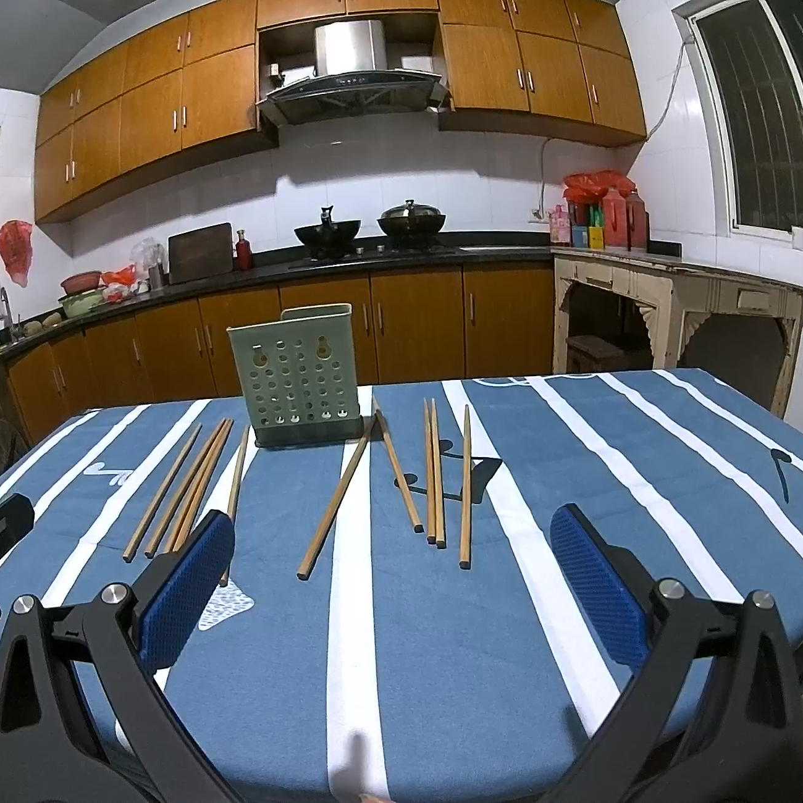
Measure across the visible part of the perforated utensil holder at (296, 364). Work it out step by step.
Real size ≈ 12.6 cm
Edge pixels: (240, 382), (355, 370)
Size in the image = √((355 - 240)² + (382 - 370)²) = 116 px
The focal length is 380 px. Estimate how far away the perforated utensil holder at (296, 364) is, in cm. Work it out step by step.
Depth = focal length · real size / size in the image = 380 · 12.6 / 116 = 41.3 cm
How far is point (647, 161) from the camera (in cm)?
142.3
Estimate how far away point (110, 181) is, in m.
1.361
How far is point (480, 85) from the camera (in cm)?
128.2
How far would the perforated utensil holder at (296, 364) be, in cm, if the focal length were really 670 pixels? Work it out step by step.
Depth = focal length · real size / size in the image = 670 · 12.6 / 116 = 72.8 cm
